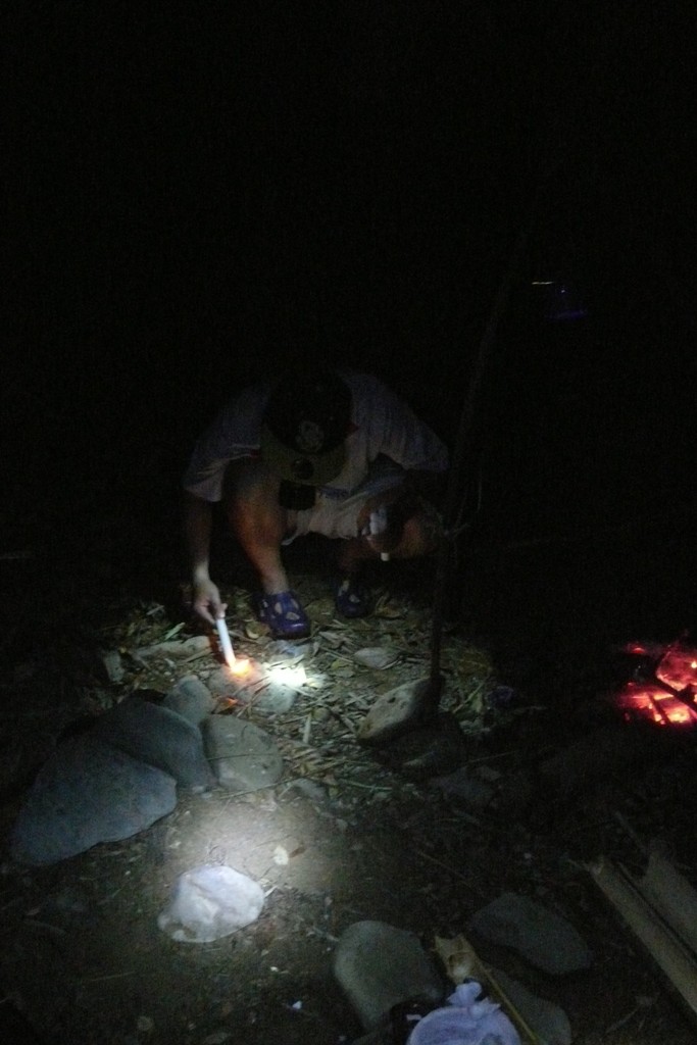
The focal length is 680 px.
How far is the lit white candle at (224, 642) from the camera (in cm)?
433.6
